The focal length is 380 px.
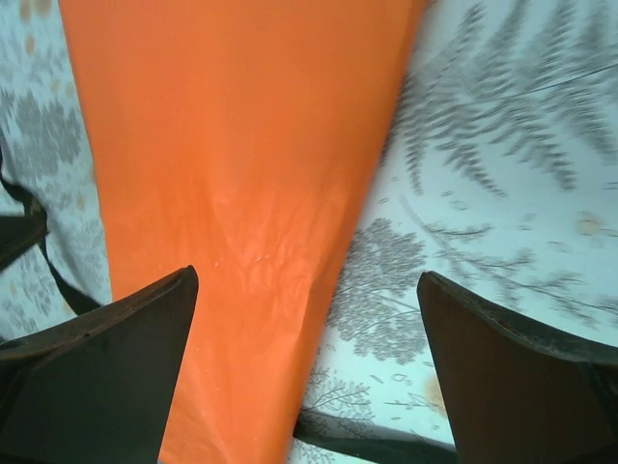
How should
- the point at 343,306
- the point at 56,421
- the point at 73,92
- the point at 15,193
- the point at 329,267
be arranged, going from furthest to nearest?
the point at 15,193
the point at 73,92
the point at 343,306
the point at 329,267
the point at 56,421

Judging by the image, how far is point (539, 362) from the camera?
0.07m

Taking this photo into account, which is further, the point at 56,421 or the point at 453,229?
the point at 453,229

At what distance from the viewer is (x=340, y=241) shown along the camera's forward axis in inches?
8.79

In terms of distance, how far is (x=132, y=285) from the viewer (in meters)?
0.28

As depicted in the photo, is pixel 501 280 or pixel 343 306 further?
pixel 343 306

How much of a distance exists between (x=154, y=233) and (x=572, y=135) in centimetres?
25.7

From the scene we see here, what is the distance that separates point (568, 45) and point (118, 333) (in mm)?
218

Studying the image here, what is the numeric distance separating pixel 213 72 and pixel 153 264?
0.14 metres

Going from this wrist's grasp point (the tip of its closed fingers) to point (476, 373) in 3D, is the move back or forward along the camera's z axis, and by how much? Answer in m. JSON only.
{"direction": "back", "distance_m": 0.051}

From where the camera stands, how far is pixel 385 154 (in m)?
0.23

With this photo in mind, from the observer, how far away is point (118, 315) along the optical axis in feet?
0.31

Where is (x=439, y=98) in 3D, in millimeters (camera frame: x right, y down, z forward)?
(71, -73, 208)

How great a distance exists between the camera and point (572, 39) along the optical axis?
0.17 meters

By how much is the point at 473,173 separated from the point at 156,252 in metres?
0.21

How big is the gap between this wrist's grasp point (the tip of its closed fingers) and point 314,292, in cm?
8.2

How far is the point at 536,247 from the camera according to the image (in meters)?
0.19

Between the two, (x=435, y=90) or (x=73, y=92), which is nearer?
(x=435, y=90)

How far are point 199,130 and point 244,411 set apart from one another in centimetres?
19.4

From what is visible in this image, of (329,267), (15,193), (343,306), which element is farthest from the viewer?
(15,193)

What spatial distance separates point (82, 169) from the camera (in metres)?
0.40

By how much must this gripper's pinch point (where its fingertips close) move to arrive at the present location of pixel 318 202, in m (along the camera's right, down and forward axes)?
(0.006, -0.035, 0.069)

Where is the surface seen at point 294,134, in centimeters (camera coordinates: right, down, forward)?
(-1.0, -5.5, 21.7)

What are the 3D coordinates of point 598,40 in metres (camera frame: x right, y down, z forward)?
(0.130, -0.086, 0.171)

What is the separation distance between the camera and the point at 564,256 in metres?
0.18

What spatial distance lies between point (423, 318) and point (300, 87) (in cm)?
13.9

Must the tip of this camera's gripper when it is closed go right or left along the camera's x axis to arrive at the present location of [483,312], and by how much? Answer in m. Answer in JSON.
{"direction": "right", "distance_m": 0.047}
